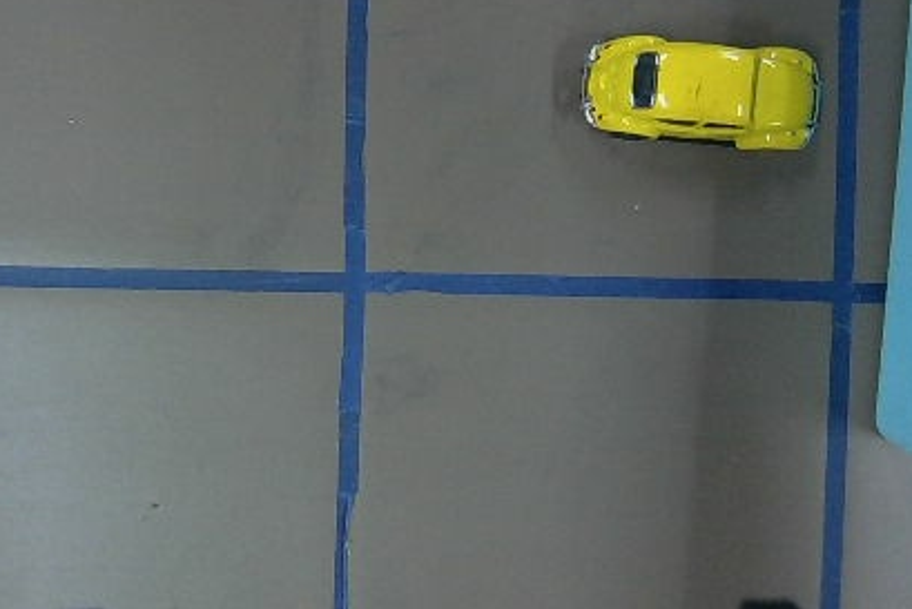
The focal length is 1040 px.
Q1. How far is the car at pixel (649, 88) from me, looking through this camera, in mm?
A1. roughly 469 mm

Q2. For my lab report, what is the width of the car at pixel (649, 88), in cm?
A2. roughly 4.3 cm

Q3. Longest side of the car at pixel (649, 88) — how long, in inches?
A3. roughly 4.3 in

